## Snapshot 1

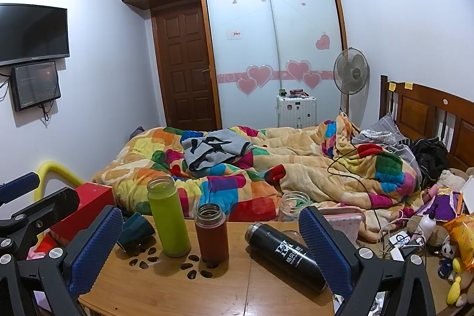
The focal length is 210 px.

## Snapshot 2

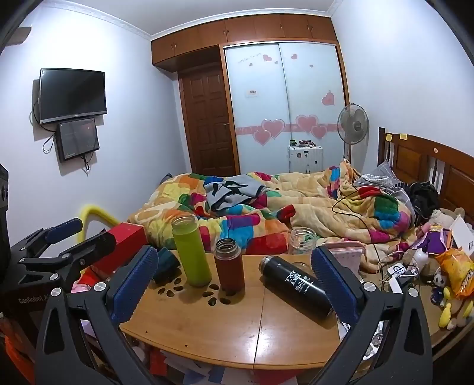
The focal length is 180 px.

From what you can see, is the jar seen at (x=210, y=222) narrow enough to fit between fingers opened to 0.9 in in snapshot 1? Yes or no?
no
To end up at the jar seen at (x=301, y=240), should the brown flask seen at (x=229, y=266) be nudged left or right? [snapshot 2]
right
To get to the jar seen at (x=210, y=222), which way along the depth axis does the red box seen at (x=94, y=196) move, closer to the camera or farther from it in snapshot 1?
closer
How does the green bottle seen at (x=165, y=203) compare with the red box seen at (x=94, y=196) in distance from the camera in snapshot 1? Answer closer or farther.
closer
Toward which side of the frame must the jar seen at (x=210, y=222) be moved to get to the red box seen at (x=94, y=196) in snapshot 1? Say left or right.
left
